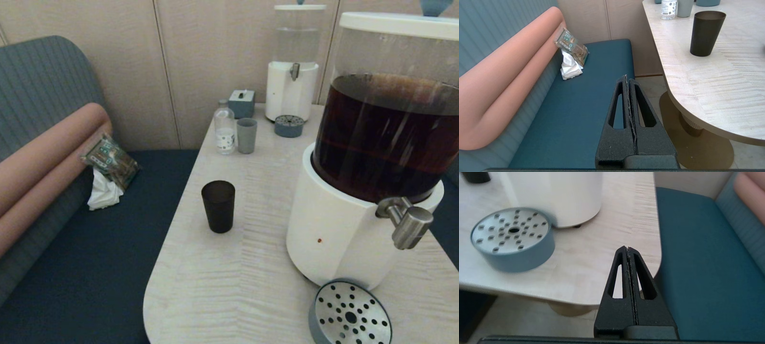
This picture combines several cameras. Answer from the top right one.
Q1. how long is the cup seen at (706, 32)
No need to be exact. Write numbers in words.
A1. five inches

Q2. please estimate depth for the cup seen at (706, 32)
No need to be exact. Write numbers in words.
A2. seventeen inches

